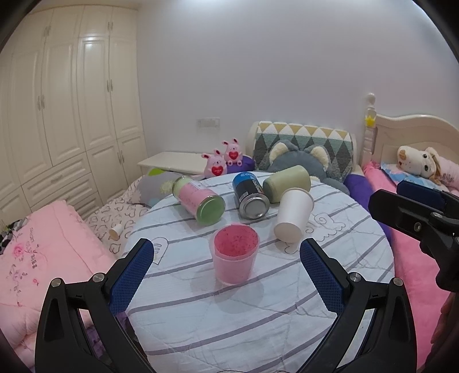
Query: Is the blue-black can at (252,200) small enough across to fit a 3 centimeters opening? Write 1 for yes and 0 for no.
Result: 0
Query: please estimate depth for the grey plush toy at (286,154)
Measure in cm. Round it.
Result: 99 centimeters
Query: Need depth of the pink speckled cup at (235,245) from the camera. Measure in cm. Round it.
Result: 26 centimeters
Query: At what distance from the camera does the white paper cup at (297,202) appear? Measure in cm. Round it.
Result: 31 centimeters
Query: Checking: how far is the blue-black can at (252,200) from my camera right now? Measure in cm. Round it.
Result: 35 centimeters
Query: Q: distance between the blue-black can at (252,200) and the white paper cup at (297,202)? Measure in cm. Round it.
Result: 9 centimeters
